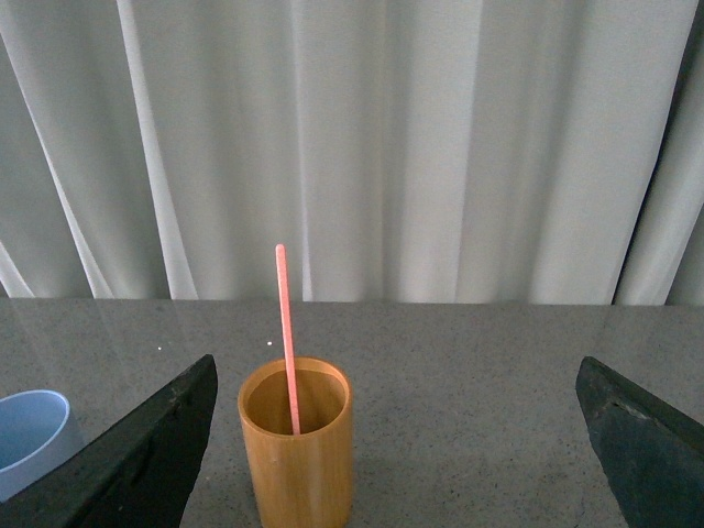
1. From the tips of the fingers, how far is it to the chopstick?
241 millimetres.
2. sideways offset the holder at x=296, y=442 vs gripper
44 millimetres to the left.
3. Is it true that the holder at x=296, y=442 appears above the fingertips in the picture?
No.
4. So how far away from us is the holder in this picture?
281 millimetres.
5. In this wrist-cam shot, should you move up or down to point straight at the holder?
Down.
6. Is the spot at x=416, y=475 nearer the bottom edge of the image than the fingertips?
Yes.
